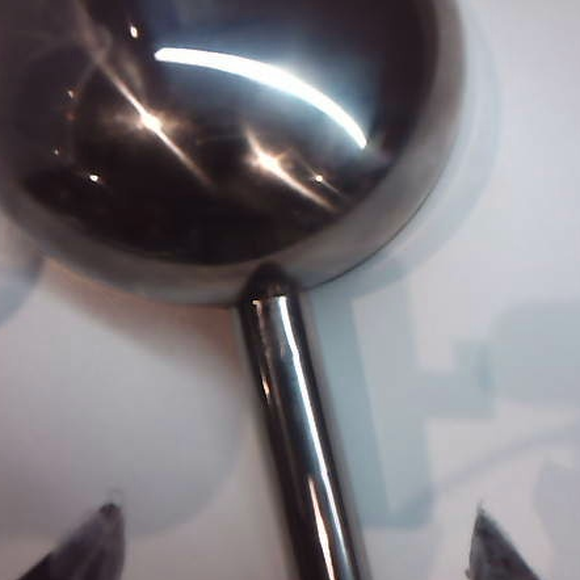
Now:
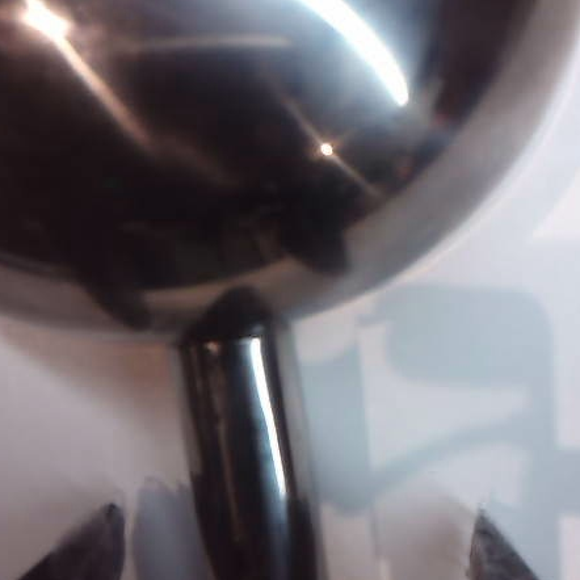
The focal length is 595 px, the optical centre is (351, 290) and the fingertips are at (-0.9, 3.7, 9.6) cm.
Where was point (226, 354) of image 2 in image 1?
[266, 309]
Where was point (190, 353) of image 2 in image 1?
[245, 309]
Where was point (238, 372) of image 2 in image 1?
[278, 322]
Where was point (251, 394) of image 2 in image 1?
[287, 337]
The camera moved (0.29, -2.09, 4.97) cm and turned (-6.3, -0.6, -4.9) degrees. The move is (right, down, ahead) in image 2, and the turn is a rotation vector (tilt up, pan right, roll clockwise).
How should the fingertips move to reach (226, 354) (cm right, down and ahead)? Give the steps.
Same point in image 1: (266, 309)
Lens distortion: small
With the camera's turn undone = (266, 309) rotated by (6.3, 0.6, 4.9) degrees = (274, 236)
Parallax in y = 236 - 354 = -118 px
Pixels from centre = 236 - 290 = -54 px
Depth = (focal length * move down - pixels from centre * move ahead) / parallax = (595 * (-2.09) - (-54) * 4.97) / (-118) = (-1243.55 - (-268.38)) / (-118) = -975.17 / (-118) = 8.3 cm
Right of the camera = (x - centre x) * depth / focal length = (226 - 351) * 8.3 / 595 = -1.7 cm
Down from the camera = (y - centre y) * depth / focal length = (354 - 290) * 8.3 / 595 = 0.9 cm
Offset = (right, down, depth) - fingertips = (-1.7, 0.9, 8.3) - (-0.9, 3.7, 9.6) = (-0.8, -2.8, -1.3) cm
If I closed now, would that point be between the fingertips? no
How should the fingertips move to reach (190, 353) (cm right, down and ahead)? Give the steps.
Same point in image 1: (245, 309)
Lens distortion: small
With the camera's turn undone = (245, 309) rotated by (6.3, 0.6, 4.9) degrees = (253, 235)
Parallax in y = 235 - 353 = -118 px
Pixels from centre = 235 - 290 = -55 px
Depth = (focal length * move down - pixels from centre * move ahead) / parallax = (595 * (-2.09) - (-55) * 4.97) / (-118) = (-1243.55 - (-273.35)) / (-118) = -970.2 / (-118) = 8.2 cm
Right of the camera = (x - centre x) * depth / focal length = (190 - 351) * 8.2 / 595 = -2.2 cm
Down from the camera = (y - centre y) * depth / focal length = (353 - 290) * 8.2 / 595 = 0.9 cm
Offset = (right, down, depth) - fingertips = (-2.2, 0.9, 8.2) - (-0.9, 3.7, 9.6) = (-1.3, -2.8, -1.4) cm
If I closed now, would that point be between the fingertips? no
